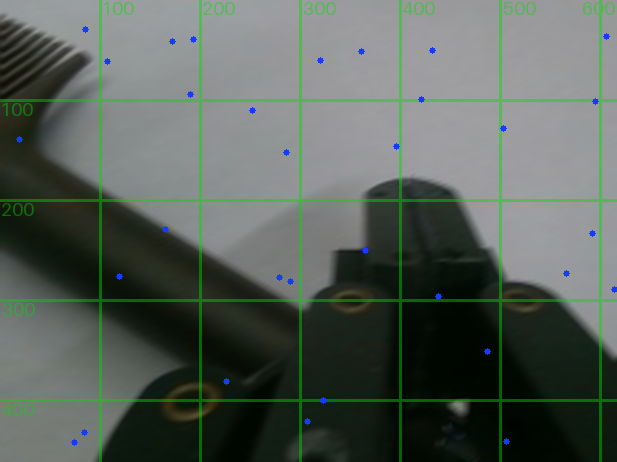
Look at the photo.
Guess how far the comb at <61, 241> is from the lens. It's roughly 9.9 cm from the lens.
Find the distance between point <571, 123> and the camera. That's 14.4 cm.
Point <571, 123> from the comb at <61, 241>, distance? About 13.8 cm apart.
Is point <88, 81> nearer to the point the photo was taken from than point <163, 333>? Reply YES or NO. NO
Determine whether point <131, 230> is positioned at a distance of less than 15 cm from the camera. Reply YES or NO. YES
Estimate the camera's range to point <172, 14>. Around 13.9 cm.
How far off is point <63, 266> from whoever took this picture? Its depth is about 10.0 cm.
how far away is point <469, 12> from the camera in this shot It's 15.7 cm away.
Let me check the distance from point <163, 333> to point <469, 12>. About 13.7 cm apart.
